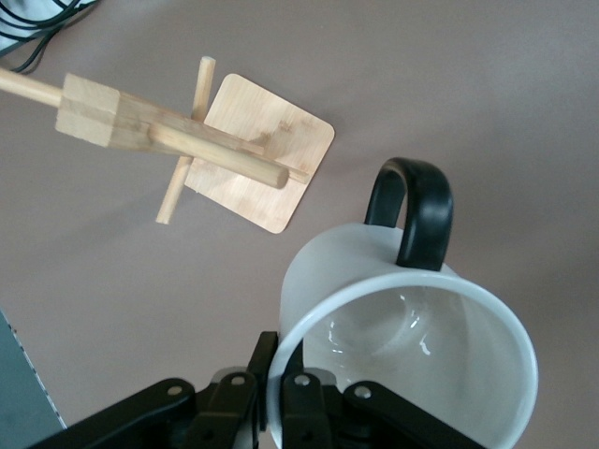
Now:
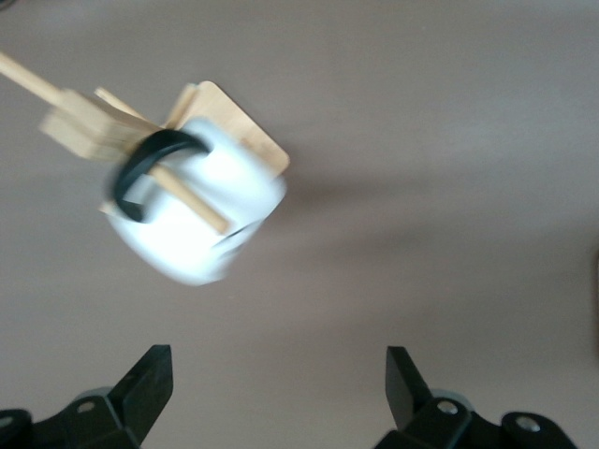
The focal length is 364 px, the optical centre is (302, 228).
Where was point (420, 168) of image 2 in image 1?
[484, 96]
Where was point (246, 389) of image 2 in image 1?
hidden
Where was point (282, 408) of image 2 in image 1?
hidden
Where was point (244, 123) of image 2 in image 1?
[278, 105]
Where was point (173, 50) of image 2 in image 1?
[190, 54]
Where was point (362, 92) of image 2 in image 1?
[394, 32]
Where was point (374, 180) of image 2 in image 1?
[433, 124]
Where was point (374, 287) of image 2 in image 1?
[464, 243]
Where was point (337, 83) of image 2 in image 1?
[364, 32]
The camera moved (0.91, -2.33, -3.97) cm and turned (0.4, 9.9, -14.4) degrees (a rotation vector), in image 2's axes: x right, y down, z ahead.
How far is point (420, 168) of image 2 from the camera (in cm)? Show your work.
In image 1: (484, 96)
Lens distortion: small
Without the rotation = (484, 96) rotated by (-0.4, -9.9, 14.4) degrees = (435, 146)
Shift in y = 146 - 168 = -22 px
Pixels from centre = 146 - 228 = -82 px
Depth = (focal length * move down - pixels from centre * move ahead) / shift = (364 * (-2.33) - (-82) * (-3.97)) / (-22) = (-848.12 - 325.54) / (-22) = -1173.66 / (-22) = 53.3 cm
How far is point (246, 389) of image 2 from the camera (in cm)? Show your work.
In image 1: hidden, so can't triangulate
Depth by eye: about 55.8 cm
